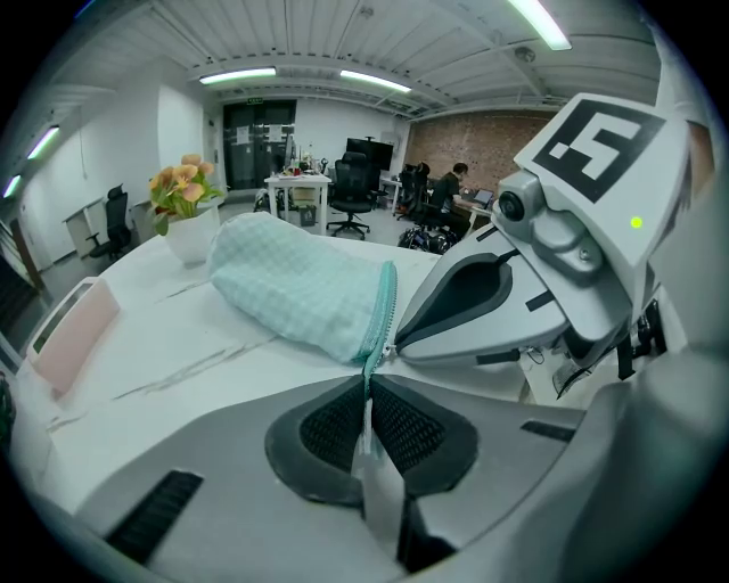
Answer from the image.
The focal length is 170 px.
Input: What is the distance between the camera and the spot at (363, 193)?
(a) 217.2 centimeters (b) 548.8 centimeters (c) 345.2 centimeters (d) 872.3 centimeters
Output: a
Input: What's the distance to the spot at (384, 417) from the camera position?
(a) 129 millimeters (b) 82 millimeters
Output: b
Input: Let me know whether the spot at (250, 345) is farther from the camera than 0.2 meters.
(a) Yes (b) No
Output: b
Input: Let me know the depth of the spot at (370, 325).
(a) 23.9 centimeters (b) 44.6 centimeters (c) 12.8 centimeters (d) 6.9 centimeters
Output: c
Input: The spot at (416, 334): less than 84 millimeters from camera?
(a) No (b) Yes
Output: a
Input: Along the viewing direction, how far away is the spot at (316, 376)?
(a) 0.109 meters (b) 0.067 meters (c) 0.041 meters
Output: a
